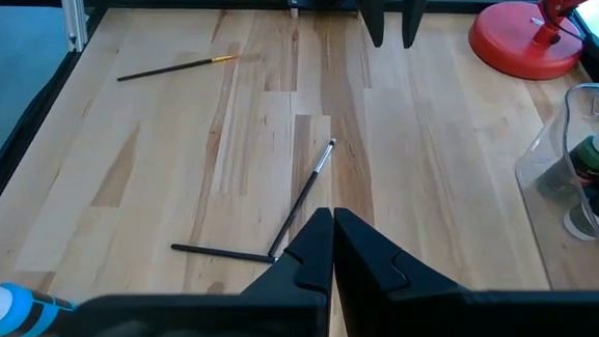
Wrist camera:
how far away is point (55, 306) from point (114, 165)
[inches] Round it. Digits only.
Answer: 6
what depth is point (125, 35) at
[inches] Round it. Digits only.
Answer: 20
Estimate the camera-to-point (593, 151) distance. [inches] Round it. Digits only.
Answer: 12
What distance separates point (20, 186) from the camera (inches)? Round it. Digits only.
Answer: 15
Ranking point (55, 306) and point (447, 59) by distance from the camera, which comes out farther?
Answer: point (447, 59)
